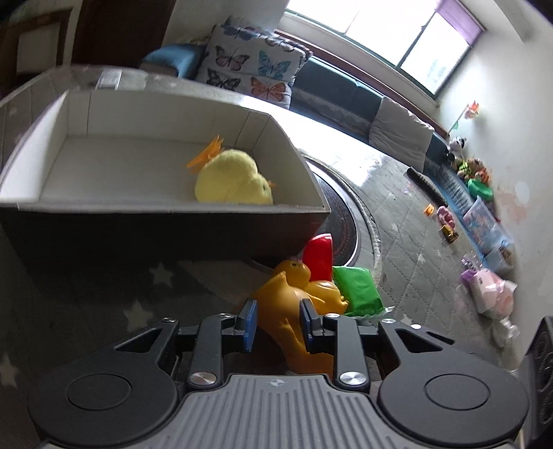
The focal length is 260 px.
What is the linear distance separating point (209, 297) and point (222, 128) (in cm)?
22.8

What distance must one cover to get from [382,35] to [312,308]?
3.002m

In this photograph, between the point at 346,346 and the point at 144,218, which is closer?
the point at 346,346

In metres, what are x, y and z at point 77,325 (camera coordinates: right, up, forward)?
(-0.148, -0.061, 0.140)

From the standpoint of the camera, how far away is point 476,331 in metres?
0.345

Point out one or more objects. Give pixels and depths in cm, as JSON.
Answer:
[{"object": "remote", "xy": [427, 186], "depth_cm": 65.2}, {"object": "open cardboard box", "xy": [166, 210], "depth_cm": 15.2}, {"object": "yellow plush chick", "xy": [231, 182], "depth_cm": 23.4}, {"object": "large orange rubber duck", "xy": [282, 311], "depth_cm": 16.9}, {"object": "green packet", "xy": [357, 288], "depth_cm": 24.4}]

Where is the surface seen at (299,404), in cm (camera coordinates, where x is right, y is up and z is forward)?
(0.5, -3.8, 5.1)

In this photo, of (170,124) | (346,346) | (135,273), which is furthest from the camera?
(170,124)

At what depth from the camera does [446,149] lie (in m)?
1.995

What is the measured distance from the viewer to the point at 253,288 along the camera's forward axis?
0.231 m

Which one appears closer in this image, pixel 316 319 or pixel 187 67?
pixel 316 319

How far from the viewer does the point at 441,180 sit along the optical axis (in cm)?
202.5

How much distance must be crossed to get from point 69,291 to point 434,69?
3467 millimetres

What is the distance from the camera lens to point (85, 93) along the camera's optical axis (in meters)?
0.195

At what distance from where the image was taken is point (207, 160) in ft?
0.810

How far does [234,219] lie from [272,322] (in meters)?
0.077

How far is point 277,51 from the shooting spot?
4.102 ft

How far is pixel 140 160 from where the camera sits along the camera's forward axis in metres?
0.258
